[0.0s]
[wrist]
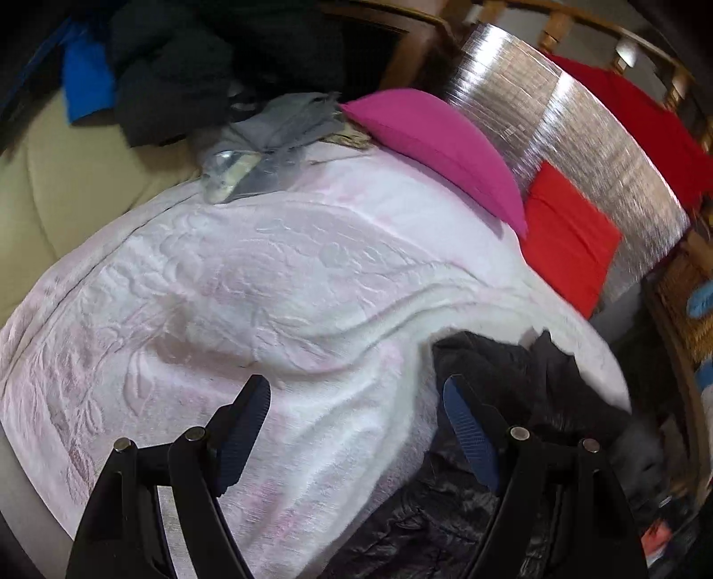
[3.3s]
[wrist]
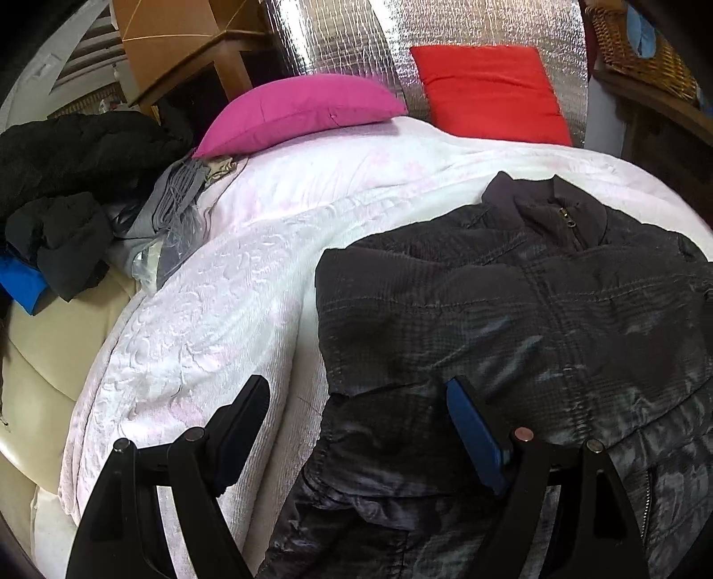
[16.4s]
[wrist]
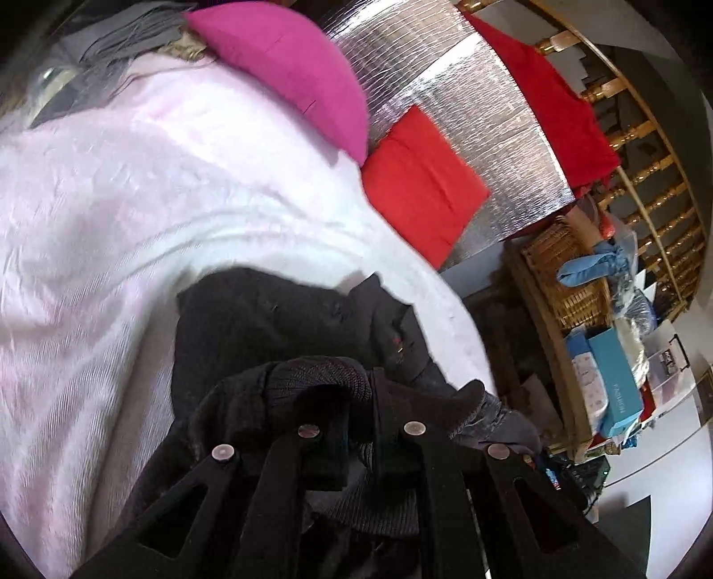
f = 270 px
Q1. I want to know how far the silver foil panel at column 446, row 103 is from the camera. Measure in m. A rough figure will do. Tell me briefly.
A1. 0.65 meters from the camera.

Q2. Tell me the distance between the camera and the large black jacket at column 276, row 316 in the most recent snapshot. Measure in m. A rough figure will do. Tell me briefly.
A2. Somewhere near 0.23 meters.

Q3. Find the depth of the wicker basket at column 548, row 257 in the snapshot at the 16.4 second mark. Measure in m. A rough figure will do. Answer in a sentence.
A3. It's roughly 0.73 meters from the lens.

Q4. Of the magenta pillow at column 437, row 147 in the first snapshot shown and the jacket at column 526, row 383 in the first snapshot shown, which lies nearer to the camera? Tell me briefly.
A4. The jacket, I think.

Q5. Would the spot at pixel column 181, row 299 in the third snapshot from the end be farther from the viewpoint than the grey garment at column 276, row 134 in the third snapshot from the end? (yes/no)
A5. No.

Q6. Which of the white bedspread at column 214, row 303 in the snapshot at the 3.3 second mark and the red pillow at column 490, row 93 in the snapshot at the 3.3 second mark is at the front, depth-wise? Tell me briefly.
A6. The white bedspread, I think.

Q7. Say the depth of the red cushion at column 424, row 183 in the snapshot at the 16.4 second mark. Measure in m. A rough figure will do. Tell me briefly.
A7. Roughly 0.73 meters from the viewpoint.

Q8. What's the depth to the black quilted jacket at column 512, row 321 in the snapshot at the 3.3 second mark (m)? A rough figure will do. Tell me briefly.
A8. Maybe 0.15 meters.

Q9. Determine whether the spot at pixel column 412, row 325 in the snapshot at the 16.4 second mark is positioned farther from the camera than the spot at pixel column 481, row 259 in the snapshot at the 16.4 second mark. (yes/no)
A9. No.

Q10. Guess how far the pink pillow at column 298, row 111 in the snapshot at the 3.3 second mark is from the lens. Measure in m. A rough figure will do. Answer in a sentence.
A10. It's roughly 0.37 meters from the lens.

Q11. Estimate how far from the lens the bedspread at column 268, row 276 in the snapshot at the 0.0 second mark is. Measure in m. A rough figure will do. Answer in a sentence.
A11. I'd say 0.30 meters.

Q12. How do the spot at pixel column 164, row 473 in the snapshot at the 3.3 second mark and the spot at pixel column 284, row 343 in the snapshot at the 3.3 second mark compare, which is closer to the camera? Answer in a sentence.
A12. The spot at pixel column 164, row 473 in the snapshot at the 3.3 second mark sits closer.

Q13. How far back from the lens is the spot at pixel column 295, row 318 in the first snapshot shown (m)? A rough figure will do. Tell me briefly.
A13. Close to 0.27 meters.

